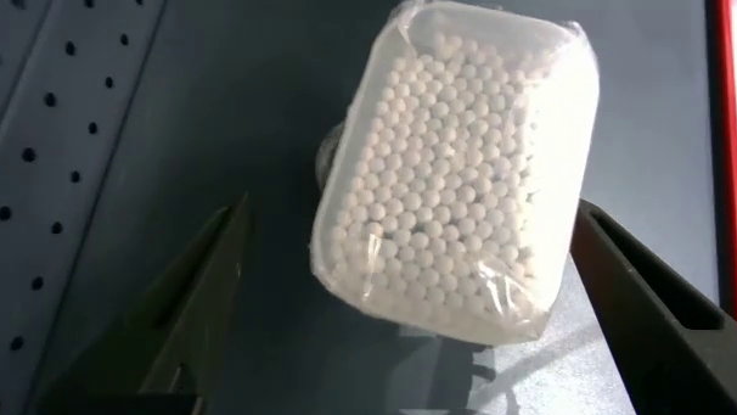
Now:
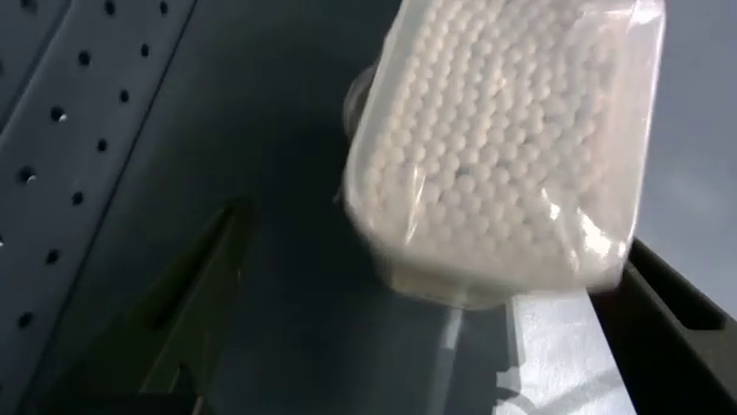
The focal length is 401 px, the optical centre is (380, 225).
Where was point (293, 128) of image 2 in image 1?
[253, 148]
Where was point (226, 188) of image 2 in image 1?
[194, 208]
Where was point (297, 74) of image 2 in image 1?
[255, 95]
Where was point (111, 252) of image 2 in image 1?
[93, 273]
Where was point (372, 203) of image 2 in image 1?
moved
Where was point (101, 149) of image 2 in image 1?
[75, 180]
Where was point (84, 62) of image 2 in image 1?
[50, 104]
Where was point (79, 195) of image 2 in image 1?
[58, 225]
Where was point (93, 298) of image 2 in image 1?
[79, 316]
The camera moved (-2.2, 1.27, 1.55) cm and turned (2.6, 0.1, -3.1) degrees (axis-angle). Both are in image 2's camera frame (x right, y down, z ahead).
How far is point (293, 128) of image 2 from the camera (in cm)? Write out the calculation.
Match in image 1: (253, 148)
Lens distortion: small
Without the rotation = (253, 148) rotated by (-2.6, -0.1, 3.1) degrees = (257, 160)
Shift in x = 257 - 293 = -36 px
Pixels from centre = 257 - 380 = -123 px
Depth = (focal length * move right - pixels from centre * move ahead) / shift = (401 * (-2.2) - (-123) * 1.55) / (-36) = (-882.2 - (-190.65)) / (-36) = -691.55 / (-36) = 19.2 cm
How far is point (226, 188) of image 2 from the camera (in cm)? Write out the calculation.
Match in image 1: (194, 208)
Lens distortion: small
Without the rotation = (194, 208) rotated by (-2.6, -0.1, 3.1) degrees = (194, 216)
Shift in x = 194 - 226 = -32 px
Pixels from centre = 194 - 380 = -186 px
Depth = (focal length * move right - pixels from centre * move ahead) / shift = (401 * (-2.2) - (-186) * 1.55) / (-32) = (-882.2 - (-288.3)) / (-32) = -593.9 / (-32) = 18.6 cm
